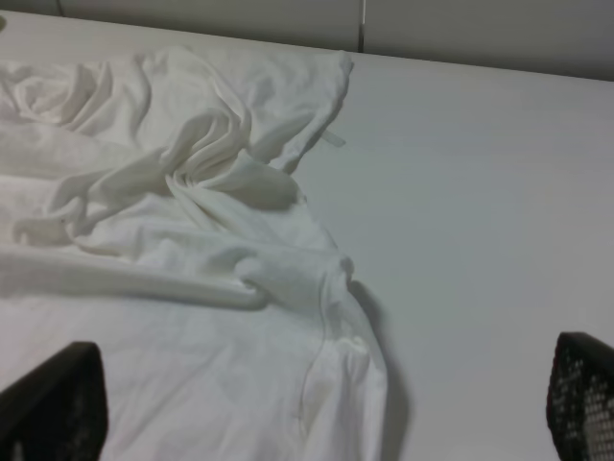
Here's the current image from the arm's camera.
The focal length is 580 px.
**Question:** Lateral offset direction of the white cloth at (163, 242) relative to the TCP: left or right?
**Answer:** left

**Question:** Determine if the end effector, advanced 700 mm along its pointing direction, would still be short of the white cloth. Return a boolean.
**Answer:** false

